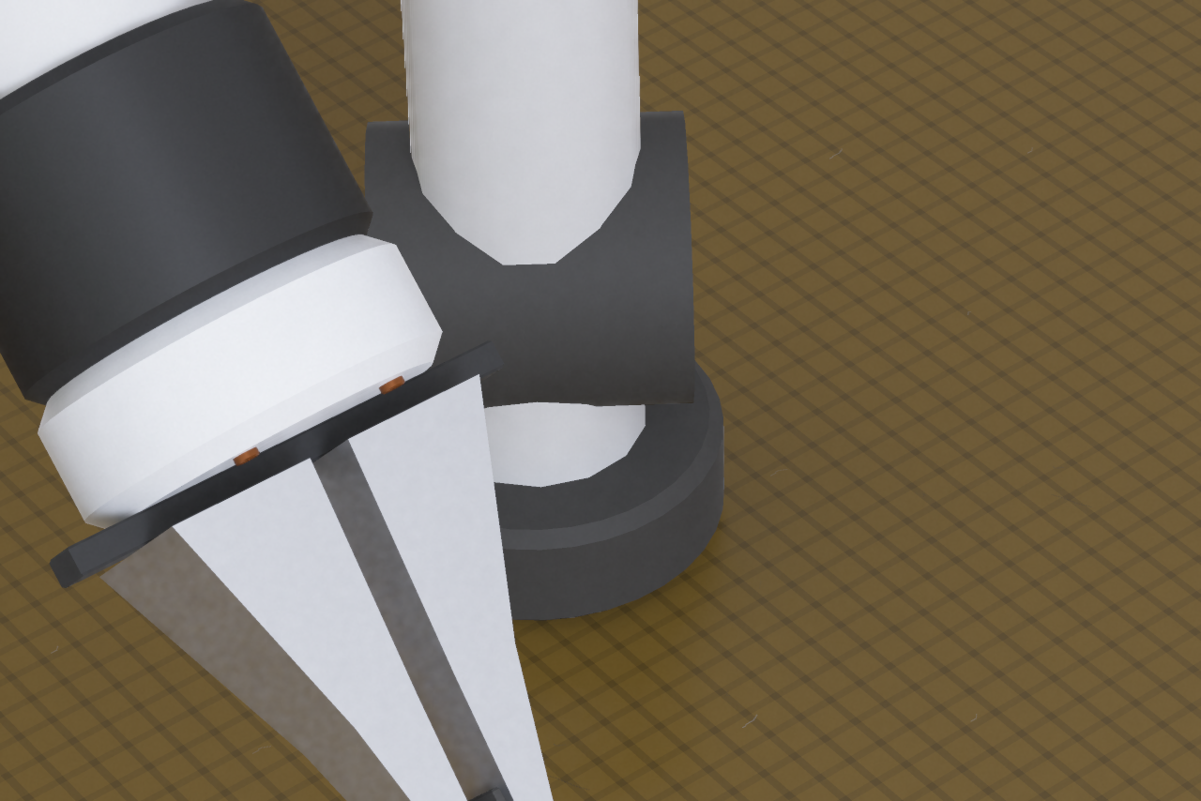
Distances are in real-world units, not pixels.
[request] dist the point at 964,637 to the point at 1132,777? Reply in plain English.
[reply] approx 0.07 meters
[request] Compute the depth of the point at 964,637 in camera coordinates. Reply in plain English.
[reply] Estimated at 1.30 meters.
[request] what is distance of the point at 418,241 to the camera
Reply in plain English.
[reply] 1.25 meters.
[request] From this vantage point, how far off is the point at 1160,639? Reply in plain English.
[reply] The camera is 1.30 meters from the point at 1160,639.
